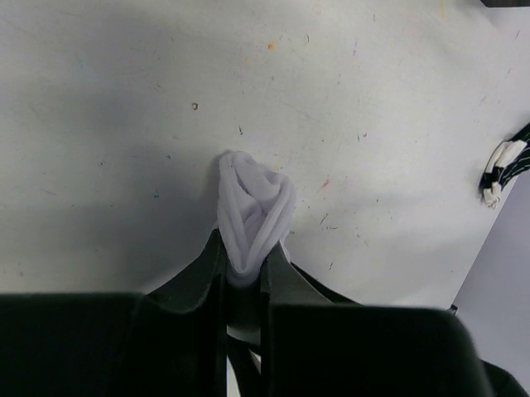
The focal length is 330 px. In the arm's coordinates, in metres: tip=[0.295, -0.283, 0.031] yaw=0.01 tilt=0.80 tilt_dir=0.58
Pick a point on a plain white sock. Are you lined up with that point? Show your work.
Plain white sock: at (252, 211)
Going straight down, the gripper lands at: (224, 220)
Gap right in the picture ~ -0.002 m
Gap up in the picture ~ 0.017 m
Picture right, in the arm's axes = (cos(yaw), sin(yaw)) = (cos(0.01), sin(0.01)) = (1.000, 0.010)
Picture up, in the arm's axes = (-sin(yaw), cos(yaw)) = (-0.010, 1.000)
Move = gap right * picture right + gap up * picture up = -0.002 * (1.000, 0.010) + 0.017 * (-0.010, 1.000) = (-0.002, 0.017) m
Goal = tip + move = (0.295, -0.283) + (-0.002, 0.017) = (0.293, -0.266) m
Length of the move = sqrt((-0.002)**2 + 0.017**2) = 0.017 m
Lined up (within 0.02 m)? 0.017 < 0.02, so yes
